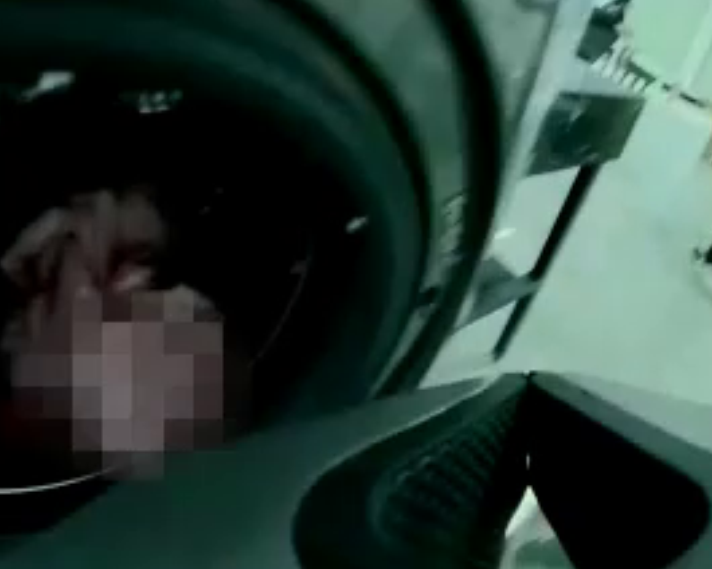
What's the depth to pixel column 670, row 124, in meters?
Approximately 2.048 meters.
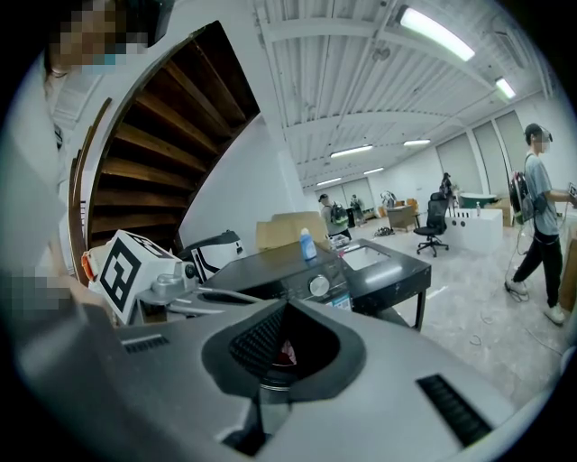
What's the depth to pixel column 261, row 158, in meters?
Approximately 1.495 meters.
